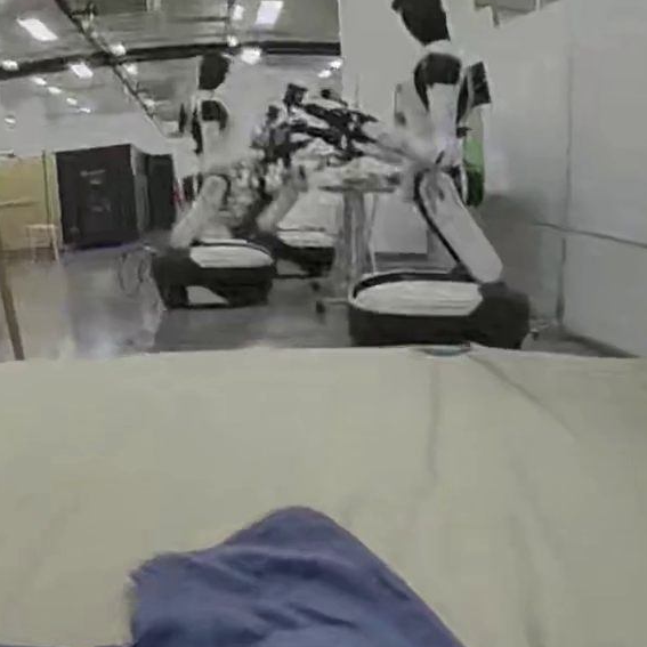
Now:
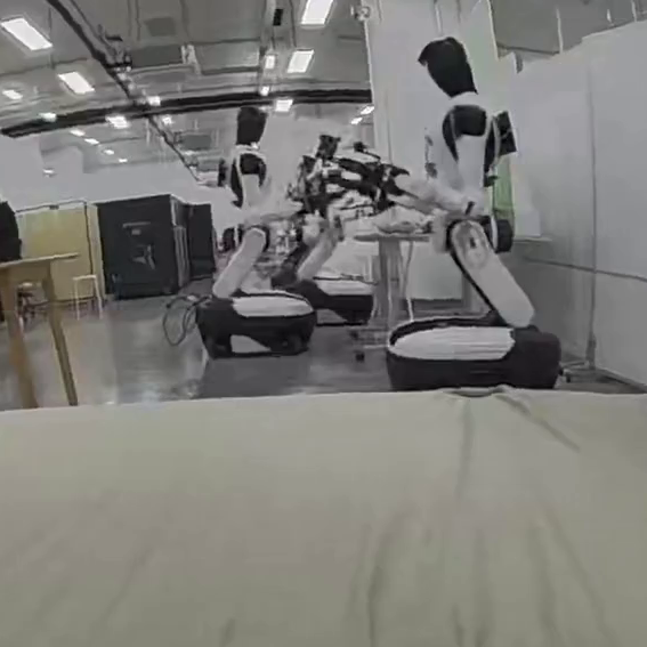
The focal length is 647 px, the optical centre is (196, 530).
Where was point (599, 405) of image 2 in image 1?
[578, 370]
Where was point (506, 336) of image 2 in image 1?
[473, 291]
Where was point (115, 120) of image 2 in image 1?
[78, 68]
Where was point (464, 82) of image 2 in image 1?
[439, 30]
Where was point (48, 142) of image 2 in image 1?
[9, 90]
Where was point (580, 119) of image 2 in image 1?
[557, 77]
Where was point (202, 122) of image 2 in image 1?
[166, 71]
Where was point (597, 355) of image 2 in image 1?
[566, 315]
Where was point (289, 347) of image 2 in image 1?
[247, 299]
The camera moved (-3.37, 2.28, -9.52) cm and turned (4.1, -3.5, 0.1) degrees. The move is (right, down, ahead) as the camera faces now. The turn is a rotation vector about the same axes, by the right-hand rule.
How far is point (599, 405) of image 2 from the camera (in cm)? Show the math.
Match in image 1: (578, 370)
Lens distortion: too large to triangulate
Depth: about 92.9 cm
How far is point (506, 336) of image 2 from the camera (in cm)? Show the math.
Match in image 1: (473, 291)
Lens distortion: too large to triangulate
Depth: about 228.1 cm
